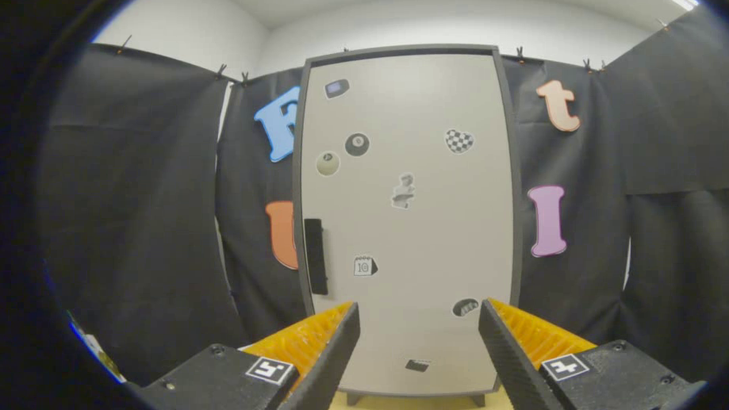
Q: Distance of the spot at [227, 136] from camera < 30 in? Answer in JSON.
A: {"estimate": false}
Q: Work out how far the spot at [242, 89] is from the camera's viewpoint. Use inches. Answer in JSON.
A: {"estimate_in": 45.8}
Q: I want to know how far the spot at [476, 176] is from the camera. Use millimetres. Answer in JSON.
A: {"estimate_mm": 382}
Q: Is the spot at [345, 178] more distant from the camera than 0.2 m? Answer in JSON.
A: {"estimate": true}
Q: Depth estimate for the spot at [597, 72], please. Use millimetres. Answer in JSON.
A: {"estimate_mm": 629}
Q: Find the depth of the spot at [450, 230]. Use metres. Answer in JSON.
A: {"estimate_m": 0.394}
